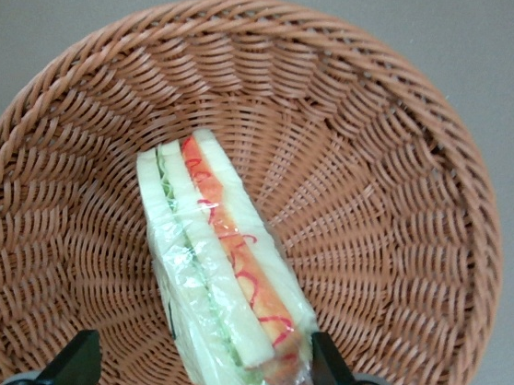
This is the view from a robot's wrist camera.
| end effector to the woven wicker basket at (47, 180) axial | 5.9 cm |
| vertical fingertip jog to the woven wicker basket at (47, 180) in wrist frame | up by 6.9 cm |
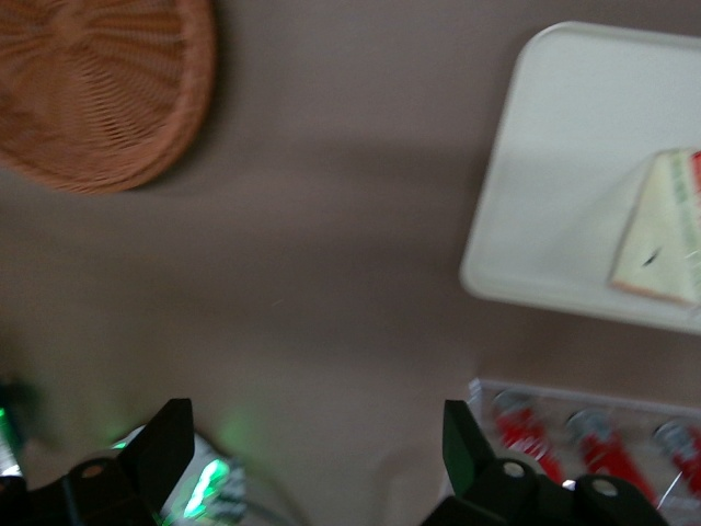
| end effector to the sandwich at (664, 232) axial | 26.3 cm |
| vertical fingertip jog to the sandwich at (664, 232) in wrist frame | up by 4.5 cm |
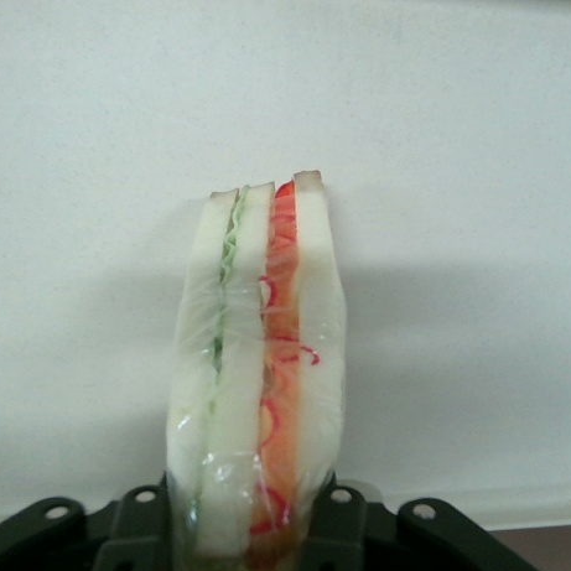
| end effector to the cream tray at (489, 185) axial | 6.8 cm |
| vertical fingertip jog to the sandwich at (255, 384) in wrist frame | up by 3.7 cm |
